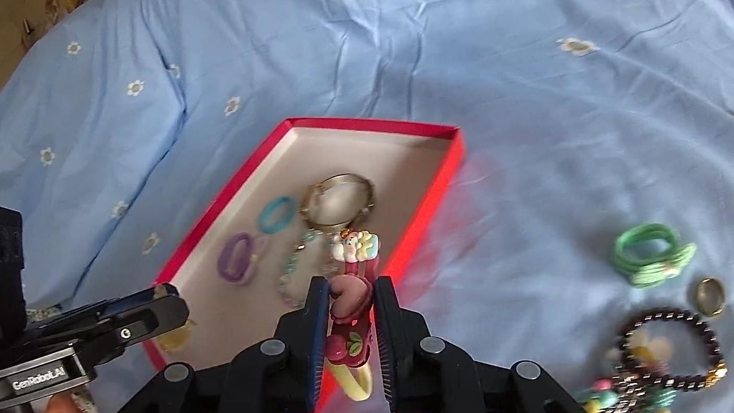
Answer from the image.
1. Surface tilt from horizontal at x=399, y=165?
2 deg
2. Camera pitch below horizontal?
43 deg
